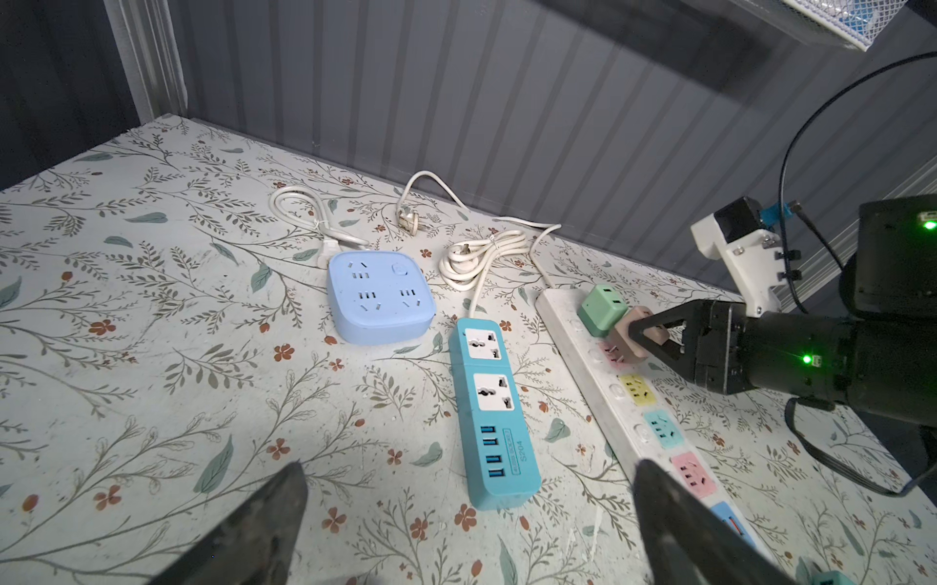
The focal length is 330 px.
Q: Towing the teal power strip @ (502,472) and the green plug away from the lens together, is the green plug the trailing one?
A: no
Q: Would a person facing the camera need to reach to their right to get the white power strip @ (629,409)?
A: no
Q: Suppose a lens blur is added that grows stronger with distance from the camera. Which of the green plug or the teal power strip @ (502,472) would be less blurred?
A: the teal power strip
